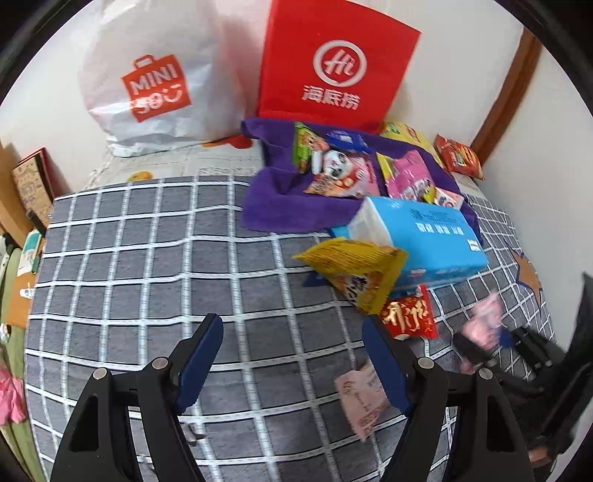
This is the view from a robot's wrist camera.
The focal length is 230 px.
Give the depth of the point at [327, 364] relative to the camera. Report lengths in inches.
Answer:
6.5 in.
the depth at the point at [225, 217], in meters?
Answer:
0.225 m.
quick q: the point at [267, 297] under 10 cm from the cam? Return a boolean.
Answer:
False
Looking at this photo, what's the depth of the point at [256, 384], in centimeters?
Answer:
14.7 cm.
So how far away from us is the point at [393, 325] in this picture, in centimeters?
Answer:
18.0 cm.
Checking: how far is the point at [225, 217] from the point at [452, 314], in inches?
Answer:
10.9 in.
